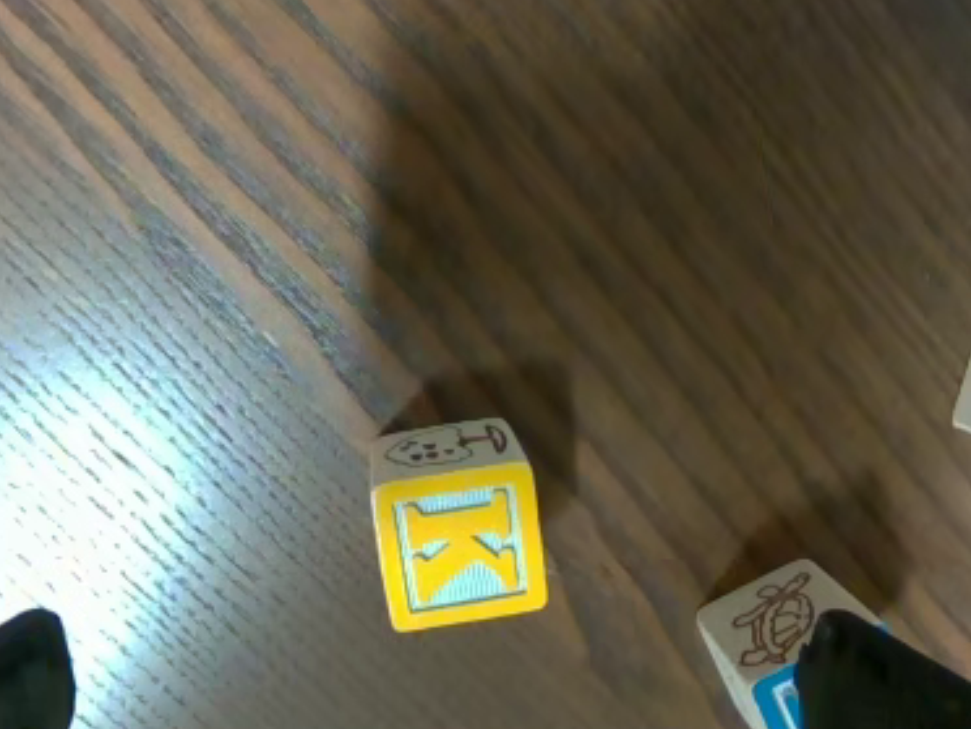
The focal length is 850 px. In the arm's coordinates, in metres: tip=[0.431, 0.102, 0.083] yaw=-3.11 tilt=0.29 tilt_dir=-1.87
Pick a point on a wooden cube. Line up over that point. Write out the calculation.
Wooden cube: at (455, 500)
Spot straight below the gripper: (392, 489)
Gap right in the picture ≈ 0.012 m
Gap up in the picture ≈ -0.002 m
Picture right, in the arm's axes = (cos(yaw), sin(yaw)) = (cos(-3.11), sin(-3.11)) = (-1.000, -0.032)
Picture up, in the arm's axes = (-sin(yaw), cos(yaw)) = (0.032, -1.000)
Move = gap right × picture right + gap up × picture up = 0.012 × (-1.000, -0.032) + (-0.002) × (0.032, -1.000) = (-0.012, 0.002) m
Target = tip + move = (0.431, 0.102) + (-0.012, 0.002) = (0.419, 0.104) m
Length of the move = √((-0.012)² + 0.002²) = 0.012 m
Lined up already (within 0.02 m)? 0.012 < 0.02, so yes
